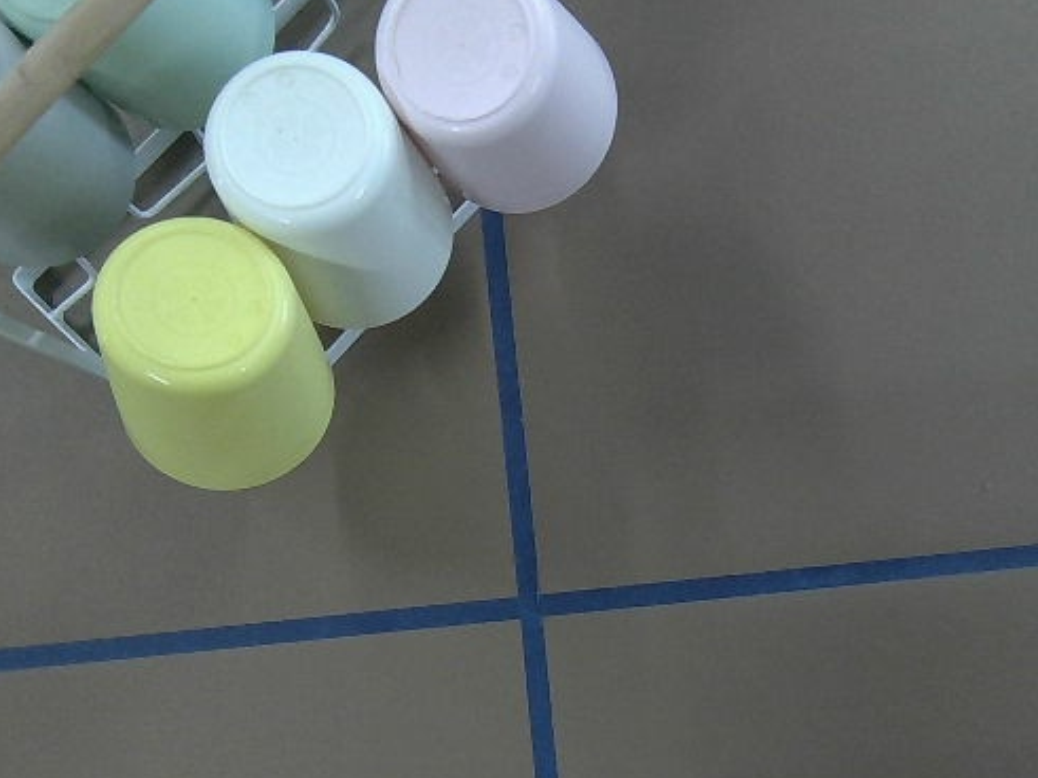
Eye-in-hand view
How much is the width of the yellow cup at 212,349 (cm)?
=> 6.3 centimeters.
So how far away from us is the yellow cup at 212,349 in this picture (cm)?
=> 28.8 centimeters.
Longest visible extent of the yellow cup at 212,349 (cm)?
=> 9.3 centimeters.
